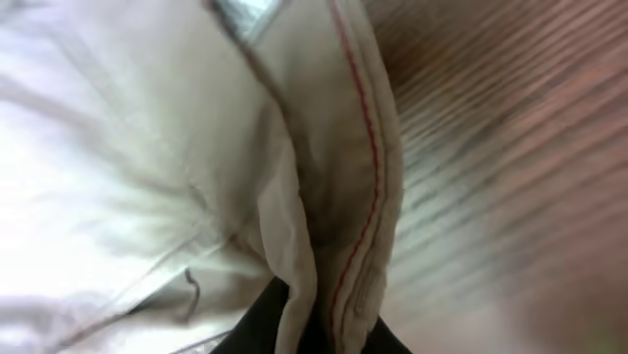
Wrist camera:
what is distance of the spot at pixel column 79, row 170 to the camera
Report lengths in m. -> From the viewpoint of this photo, the spot at pixel column 79, row 170 is 0.137 metres away.
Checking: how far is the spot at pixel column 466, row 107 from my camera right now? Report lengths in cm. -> The camera is separated from the spot at pixel column 466, row 107 by 10.3 centimetres.
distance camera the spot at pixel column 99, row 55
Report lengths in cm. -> The spot at pixel column 99, row 55 sits 11.8 centimetres from the camera.
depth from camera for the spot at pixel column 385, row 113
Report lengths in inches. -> The camera is separated from the spot at pixel column 385, row 113 by 4.3 inches.
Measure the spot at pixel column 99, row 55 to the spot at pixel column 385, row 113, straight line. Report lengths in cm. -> The vector from the spot at pixel column 99, row 55 to the spot at pixel column 385, row 113 has a length of 10.7 centimetres.
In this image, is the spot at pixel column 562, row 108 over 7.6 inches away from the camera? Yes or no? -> no
